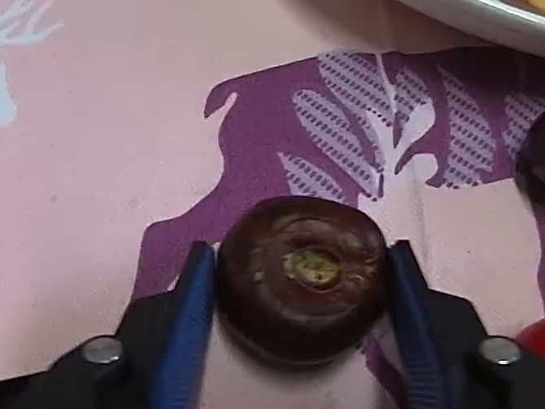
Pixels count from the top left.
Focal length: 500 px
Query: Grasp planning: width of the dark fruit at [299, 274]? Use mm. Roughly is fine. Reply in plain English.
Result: About 38 mm.
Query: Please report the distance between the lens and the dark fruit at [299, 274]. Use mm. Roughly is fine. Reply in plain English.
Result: Depth: 109 mm.
